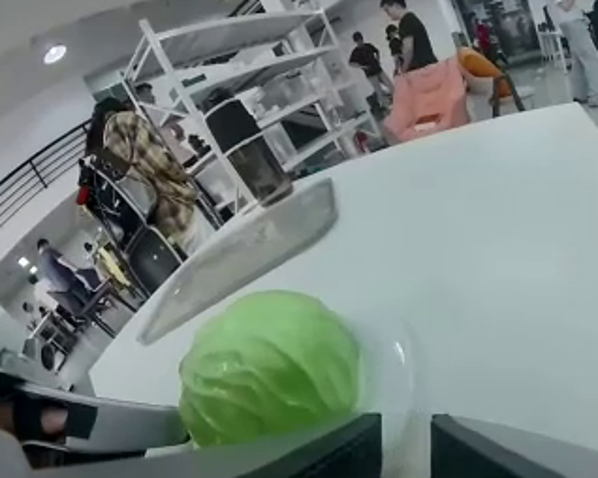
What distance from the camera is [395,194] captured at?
32.8cm

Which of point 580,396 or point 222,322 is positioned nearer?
point 580,396

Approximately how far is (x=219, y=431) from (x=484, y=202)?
0.836 ft

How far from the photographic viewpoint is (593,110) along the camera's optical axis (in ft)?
5.47

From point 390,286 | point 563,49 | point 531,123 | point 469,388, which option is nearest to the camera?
point 469,388

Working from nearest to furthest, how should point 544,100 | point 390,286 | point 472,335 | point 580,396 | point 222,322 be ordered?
point 580,396
point 472,335
point 222,322
point 390,286
point 544,100

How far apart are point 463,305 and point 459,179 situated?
18.5 centimetres

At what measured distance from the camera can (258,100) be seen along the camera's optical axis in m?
2.62

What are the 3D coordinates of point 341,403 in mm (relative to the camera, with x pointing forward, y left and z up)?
(115, -15, -73)

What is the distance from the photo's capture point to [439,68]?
2.04 metres

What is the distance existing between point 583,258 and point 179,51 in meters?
2.74

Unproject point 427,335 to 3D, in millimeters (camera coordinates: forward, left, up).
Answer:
(140, -69, -54)

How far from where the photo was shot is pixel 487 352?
0.11 meters

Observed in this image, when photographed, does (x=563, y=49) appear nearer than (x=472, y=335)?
No

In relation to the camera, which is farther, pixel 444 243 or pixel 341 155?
pixel 341 155

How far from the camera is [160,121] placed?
7.237 ft

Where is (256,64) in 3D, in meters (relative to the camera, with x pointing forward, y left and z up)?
(2.268, 0.410, 1.397)

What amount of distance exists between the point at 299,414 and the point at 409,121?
2.39 meters

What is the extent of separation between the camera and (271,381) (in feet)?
0.40

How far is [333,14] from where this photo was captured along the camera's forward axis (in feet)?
17.16

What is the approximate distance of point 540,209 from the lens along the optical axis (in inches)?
6.37

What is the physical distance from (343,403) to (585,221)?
0.19m

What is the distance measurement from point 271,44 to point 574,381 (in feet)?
14.03
